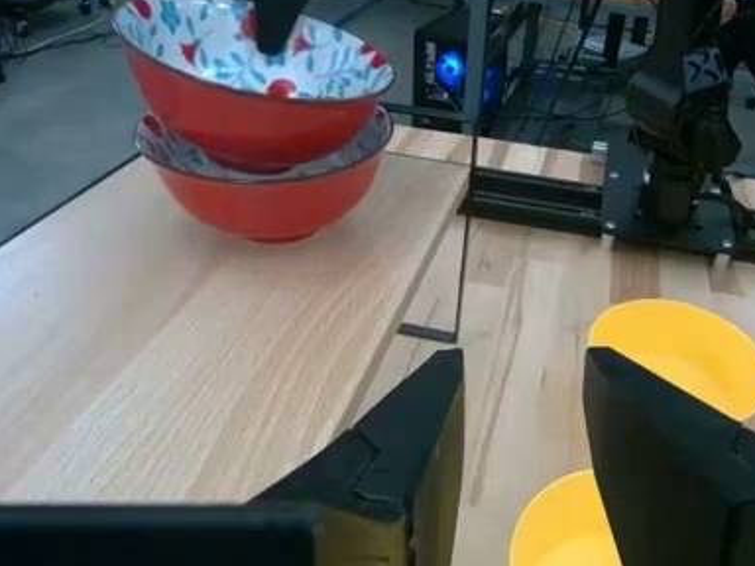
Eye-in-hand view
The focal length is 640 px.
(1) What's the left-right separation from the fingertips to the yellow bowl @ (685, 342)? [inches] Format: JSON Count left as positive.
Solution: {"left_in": -5.7}
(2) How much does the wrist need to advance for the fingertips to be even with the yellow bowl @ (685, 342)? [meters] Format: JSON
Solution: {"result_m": 0.326}
